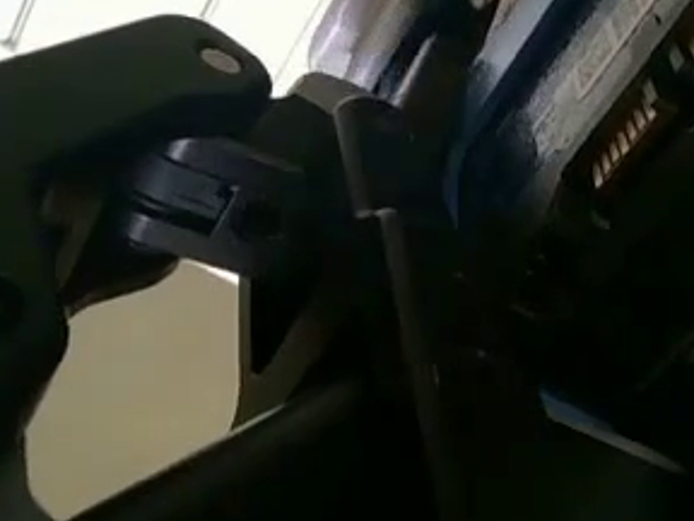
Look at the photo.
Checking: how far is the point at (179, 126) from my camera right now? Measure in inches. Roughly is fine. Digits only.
4
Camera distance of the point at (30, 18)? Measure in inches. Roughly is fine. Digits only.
10
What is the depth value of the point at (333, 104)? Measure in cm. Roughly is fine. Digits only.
12
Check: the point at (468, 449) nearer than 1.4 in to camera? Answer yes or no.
no
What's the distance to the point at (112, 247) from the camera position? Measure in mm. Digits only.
105
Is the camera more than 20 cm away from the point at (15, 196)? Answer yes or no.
no
